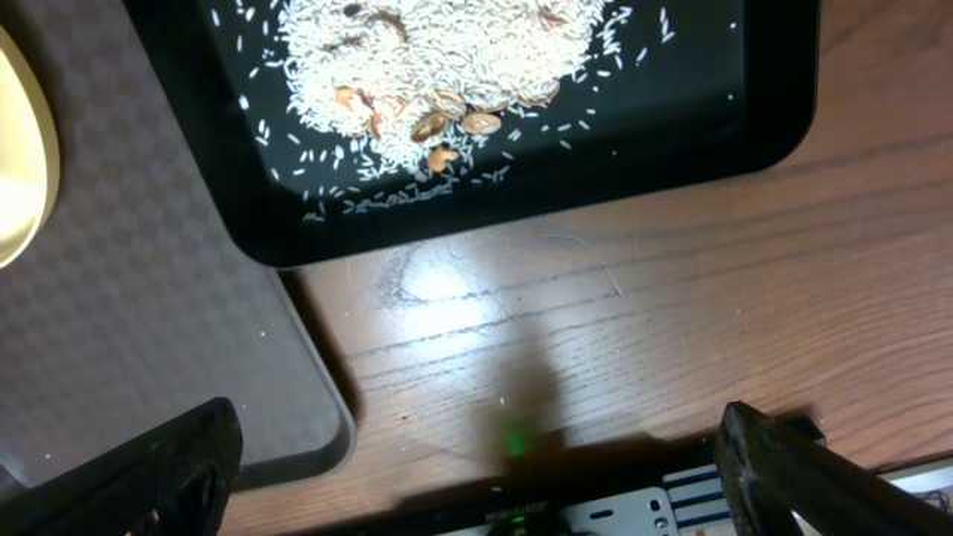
### Lateral offset, tool tip to the black tray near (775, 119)?
right: 14.1 cm

### I want to point straight at the black tray. In my camera view, up or down?
up

### Robot self-check: advance 24 cm in gripper direction; still short of the black tray? Reply YES or NO.
NO

